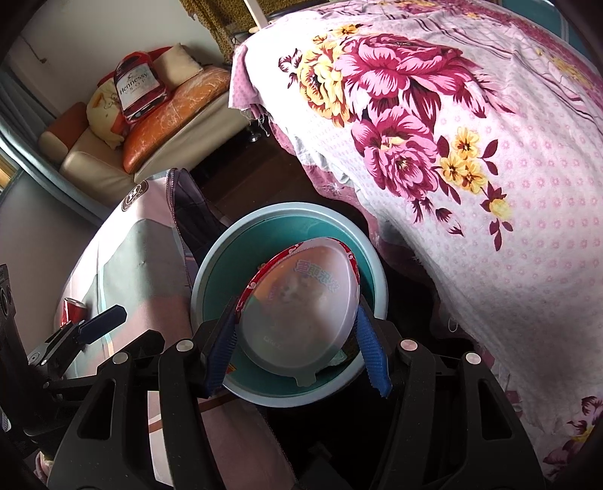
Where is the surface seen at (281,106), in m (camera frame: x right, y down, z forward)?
(-0.030, -0.252, 0.374)

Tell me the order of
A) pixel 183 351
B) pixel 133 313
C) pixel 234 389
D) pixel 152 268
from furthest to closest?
1. pixel 152 268
2. pixel 133 313
3. pixel 234 389
4. pixel 183 351

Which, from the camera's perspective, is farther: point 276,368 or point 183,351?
point 276,368

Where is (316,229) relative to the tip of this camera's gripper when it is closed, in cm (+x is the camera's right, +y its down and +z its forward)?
(2.3, -5.4, 16.1)

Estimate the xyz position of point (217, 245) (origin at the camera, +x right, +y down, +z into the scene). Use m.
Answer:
(-0.106, 0.004, 0.295)

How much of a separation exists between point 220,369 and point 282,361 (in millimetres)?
32

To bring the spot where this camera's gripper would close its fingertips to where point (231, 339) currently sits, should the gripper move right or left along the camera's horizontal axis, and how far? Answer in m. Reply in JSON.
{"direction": "left", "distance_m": 0.031}

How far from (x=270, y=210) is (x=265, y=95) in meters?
0.29

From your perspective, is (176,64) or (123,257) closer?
(123,257)

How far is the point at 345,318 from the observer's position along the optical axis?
104 mm

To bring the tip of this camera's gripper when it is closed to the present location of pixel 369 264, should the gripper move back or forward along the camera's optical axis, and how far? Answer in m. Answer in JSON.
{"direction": "forward", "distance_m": 0.093}

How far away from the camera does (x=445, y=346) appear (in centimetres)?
37.1

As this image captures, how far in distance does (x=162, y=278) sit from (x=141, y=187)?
0.23 m

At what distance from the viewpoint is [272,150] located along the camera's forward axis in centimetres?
104.3

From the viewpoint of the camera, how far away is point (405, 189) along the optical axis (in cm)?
23.3

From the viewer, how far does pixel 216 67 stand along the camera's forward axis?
36.20 inches

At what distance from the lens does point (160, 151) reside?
81.4cm

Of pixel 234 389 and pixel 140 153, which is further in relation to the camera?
pixel 140 153

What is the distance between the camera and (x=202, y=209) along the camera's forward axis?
0.54m

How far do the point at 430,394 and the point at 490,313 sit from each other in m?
0.20

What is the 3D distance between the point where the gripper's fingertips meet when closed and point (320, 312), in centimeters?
2.5

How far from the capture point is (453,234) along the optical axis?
0.19 meters

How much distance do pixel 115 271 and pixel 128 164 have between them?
30.73 inches

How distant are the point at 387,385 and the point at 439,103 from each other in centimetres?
19.7

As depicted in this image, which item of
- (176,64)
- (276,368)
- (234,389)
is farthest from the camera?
(176,64)

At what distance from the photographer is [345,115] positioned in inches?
9.58

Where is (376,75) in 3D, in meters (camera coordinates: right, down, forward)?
(0.077, -0.164, 0.174)
